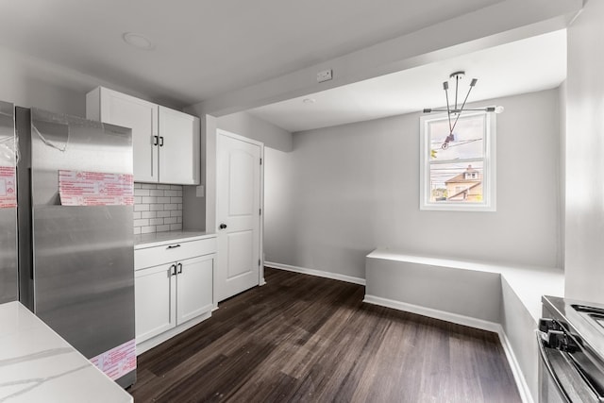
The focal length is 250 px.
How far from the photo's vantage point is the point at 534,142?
9.00 ft

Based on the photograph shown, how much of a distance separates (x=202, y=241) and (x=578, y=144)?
2830mm

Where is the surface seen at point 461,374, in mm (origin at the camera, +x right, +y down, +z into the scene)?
(1180, 1274, 1876)

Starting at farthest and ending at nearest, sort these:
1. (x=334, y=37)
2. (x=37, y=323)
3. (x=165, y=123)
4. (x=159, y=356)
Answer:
(x=165, y=123) > (x=159, y=356) > (x=334, y=37) > (x=37, y=323)

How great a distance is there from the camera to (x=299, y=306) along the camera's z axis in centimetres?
304

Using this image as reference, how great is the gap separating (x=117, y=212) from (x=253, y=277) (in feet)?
7.44

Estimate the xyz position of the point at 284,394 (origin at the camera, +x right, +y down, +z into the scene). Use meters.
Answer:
(-0.11, 1.26, 1.67)

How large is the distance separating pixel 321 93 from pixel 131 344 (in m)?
2.78

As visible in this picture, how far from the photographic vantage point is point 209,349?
7.03ft

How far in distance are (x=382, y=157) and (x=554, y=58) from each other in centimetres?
187

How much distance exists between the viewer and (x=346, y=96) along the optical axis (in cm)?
288

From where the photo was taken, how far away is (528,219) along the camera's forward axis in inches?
110

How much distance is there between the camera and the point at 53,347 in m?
0.62

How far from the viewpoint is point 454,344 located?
2268 millimetres

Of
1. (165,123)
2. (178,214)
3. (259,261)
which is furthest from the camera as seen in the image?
(259,261)

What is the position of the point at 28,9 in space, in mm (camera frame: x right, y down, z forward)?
(-1598, -1121, 1488)

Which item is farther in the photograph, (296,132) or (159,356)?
(296,132)

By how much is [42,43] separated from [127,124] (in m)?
0.68

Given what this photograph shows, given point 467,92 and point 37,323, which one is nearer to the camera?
point 37,323

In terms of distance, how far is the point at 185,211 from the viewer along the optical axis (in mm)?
3018

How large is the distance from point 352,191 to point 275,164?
61.1 inches

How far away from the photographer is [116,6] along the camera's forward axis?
4.81ft

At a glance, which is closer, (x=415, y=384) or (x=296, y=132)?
(x=415, y=384)
